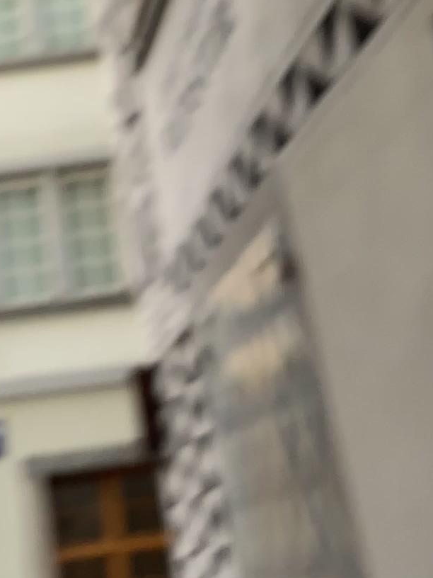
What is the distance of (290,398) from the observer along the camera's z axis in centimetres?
405

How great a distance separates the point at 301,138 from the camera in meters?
3.75

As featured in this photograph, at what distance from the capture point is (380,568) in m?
3.45

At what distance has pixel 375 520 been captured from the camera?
3446 millimetres

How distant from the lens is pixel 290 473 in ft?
13.6

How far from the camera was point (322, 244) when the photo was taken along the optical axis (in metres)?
3.64

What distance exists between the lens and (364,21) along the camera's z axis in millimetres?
3174

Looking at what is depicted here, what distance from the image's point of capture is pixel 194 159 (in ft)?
15.9

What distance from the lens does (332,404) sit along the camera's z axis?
3682 millimetres
